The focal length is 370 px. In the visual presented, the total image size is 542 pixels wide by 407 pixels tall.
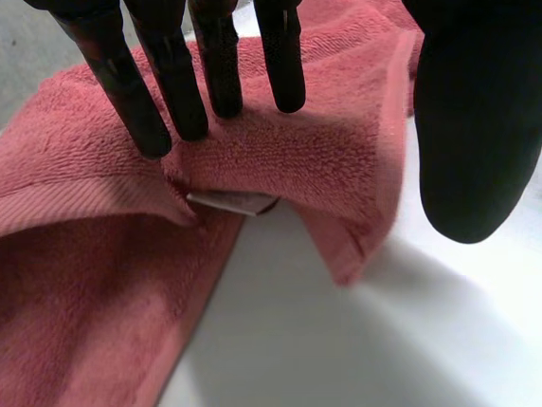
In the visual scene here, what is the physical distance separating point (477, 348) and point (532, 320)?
38 millimetres

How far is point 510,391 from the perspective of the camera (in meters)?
0.185

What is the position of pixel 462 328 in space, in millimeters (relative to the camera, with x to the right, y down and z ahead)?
(111, 72, 211)

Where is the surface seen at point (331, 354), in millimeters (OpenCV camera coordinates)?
(35, 87, 214)

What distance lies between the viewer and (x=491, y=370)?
19.4 centimetres

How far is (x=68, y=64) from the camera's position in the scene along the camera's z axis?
2.034 ft

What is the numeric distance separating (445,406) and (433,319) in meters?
0.048

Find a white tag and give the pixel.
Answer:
(228, 202)

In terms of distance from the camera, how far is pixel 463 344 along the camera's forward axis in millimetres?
205

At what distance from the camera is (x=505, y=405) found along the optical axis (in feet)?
0.594

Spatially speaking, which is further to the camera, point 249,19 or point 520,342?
point 249,19

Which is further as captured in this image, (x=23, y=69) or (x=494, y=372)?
(x=23, y=69)

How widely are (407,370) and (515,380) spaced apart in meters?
0.054

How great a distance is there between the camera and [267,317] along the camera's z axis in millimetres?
238

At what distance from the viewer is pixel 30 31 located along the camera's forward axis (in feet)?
1.903

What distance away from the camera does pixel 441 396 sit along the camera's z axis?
189mm

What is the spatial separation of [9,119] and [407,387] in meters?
0.692
